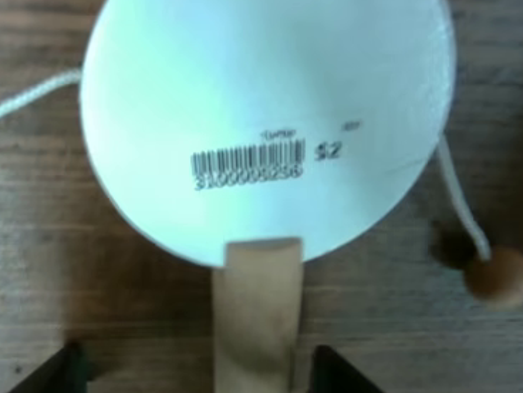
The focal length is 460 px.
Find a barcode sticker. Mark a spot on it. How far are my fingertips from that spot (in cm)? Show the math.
Where the fingertips would meet: at (196, 368), depth ≈ 9.5 cm
Barcode sticker: at (246, 165), depth ≈ 7.0 cm
Forward = object depth - fingertip depth = 7.0 - 9.5 = -2.5 cm
Right of the fingertips ≈ 0.8 cm
Down from the fingertips ≈ -4.0 cm
Total distance = sqrt(forward^2 + right^2 + down^2) = sqrt((-2.5)^2 + 0.8^2 + (-4.0)^2) = 4.8 cm
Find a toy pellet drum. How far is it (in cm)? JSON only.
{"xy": [265, 63], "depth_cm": 6.3}
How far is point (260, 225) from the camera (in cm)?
7.6
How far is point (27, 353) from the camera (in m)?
0.098
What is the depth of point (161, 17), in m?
0.061
